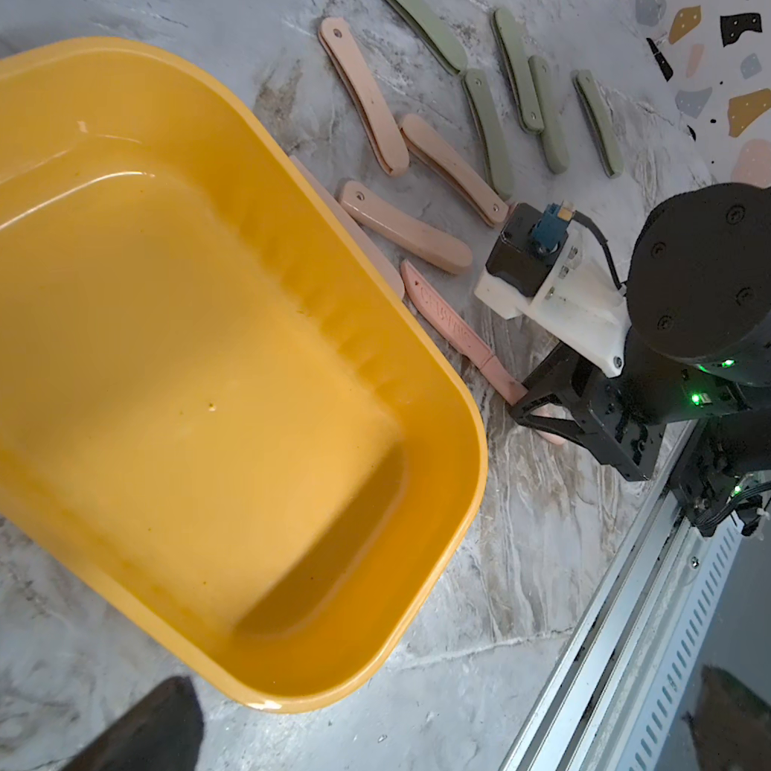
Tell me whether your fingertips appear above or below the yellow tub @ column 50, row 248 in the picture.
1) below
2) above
1

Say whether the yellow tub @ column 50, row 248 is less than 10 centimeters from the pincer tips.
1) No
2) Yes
1

